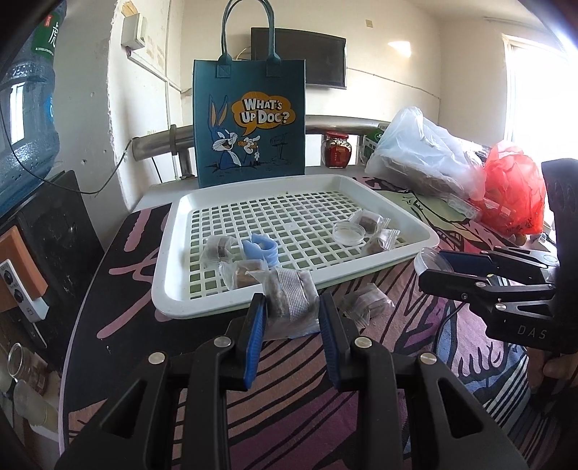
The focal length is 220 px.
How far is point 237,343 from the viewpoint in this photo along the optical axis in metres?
0.077

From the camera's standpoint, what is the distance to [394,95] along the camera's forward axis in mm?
1575

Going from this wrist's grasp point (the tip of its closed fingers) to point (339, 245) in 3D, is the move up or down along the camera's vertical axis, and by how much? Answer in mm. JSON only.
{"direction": "up", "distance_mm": 31}

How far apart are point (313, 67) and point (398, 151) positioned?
1290 mm

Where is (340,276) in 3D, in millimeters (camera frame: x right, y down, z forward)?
(40, 27, 173)

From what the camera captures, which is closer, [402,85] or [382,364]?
[382,364]

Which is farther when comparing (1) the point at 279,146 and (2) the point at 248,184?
(1) the point at 279,146

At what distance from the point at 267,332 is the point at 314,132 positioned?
0.591 meters

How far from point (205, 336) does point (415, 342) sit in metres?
0.176

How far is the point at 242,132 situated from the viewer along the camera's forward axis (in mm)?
436

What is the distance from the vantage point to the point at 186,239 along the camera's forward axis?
25.9 centimetres

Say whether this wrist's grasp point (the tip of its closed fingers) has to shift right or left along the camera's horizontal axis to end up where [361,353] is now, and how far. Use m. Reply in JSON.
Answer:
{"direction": "right", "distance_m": 0.025}

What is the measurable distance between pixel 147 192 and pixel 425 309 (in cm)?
57.7

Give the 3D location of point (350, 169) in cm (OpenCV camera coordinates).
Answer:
(16.8, -20.2, 58.2)

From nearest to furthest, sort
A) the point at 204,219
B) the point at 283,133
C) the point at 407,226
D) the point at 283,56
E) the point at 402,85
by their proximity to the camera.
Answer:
1. the point at 407,226
2. the point at 204,219
3. the point at 283,133
4. the point at 283,56
5. the point at 402,85

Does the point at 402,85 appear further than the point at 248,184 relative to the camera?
Yes

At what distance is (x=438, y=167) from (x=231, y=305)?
0.523 metres

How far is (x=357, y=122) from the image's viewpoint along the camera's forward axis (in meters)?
0.590

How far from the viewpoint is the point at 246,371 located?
0.067m

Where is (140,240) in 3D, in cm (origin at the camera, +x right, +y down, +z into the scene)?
(-22.0, -0.3, 27.2)

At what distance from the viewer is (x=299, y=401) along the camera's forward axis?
4.75 inches

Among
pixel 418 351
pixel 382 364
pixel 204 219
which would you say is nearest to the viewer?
pixel 382 364

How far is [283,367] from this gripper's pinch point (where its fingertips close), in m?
0.058

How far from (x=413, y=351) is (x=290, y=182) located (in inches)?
12.44

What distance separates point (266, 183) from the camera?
1.182 ft

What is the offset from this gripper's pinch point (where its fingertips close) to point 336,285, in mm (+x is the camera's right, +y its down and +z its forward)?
(46, 8, 84)

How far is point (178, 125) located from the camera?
105.2cm
